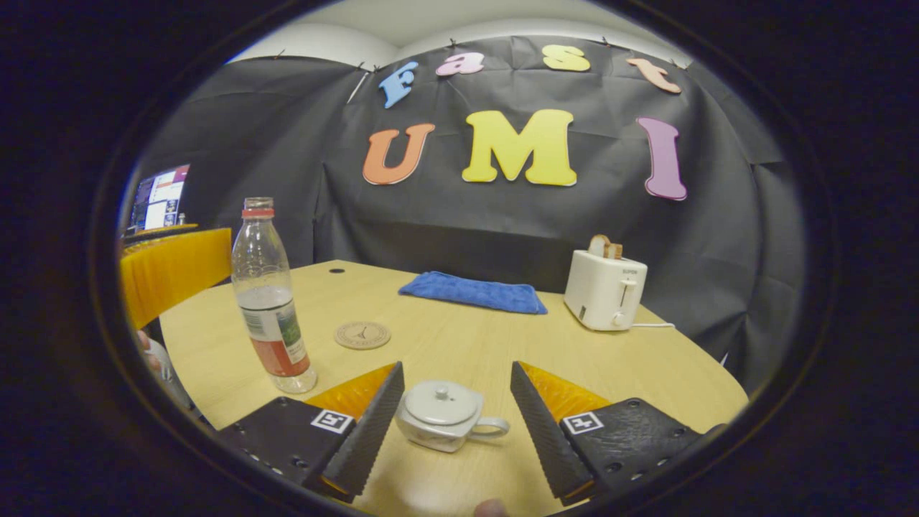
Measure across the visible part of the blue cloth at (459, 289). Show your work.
True span: about 33.8 cm
Edges: (410, 282), (540, 301)
Apparent span = sqrt((540 - 410)^2 + (301 - 282)^2) = 131 px
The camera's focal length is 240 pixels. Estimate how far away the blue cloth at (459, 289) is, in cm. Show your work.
Distance = focal length * true span / apparent span = 240 * 33.8 / 131 = 61.9 cm
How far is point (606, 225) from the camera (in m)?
0.560
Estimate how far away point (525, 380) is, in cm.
11.8
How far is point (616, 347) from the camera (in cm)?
34.2
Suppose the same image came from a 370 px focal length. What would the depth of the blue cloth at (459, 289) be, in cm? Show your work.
Distance = focal length * true span / apparent span = 370 * 33.8 / 131 = 95.5 cm
